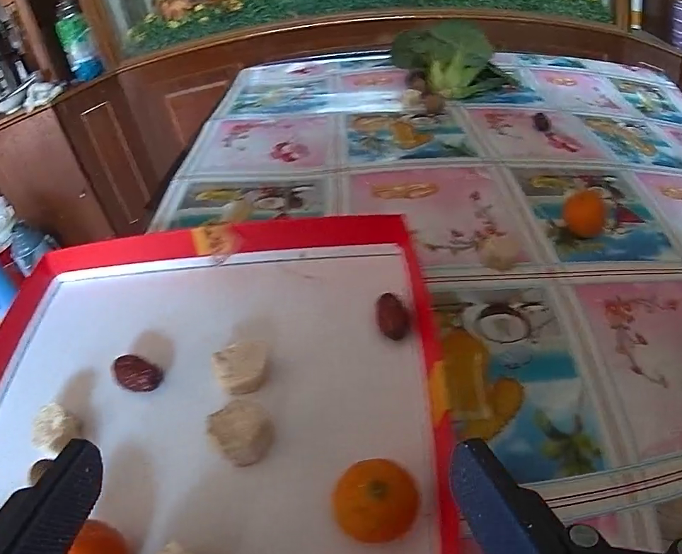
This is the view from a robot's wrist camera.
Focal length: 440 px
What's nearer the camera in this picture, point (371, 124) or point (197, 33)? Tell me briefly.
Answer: I'd say point (371, 124).
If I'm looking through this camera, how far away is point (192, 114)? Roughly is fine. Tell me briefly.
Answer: About 128 centimeters from the camera.
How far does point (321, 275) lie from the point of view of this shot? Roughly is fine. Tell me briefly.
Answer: 26 centimeters.
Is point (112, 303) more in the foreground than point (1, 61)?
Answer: Yes
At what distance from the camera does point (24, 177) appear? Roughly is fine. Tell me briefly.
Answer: Somewhere near 120 centimeters.
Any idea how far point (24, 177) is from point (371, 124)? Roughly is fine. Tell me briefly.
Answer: Roughly 136 centimeters in a straight line.
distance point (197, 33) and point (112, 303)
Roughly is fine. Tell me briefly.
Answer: I'd say 122 centimeters.
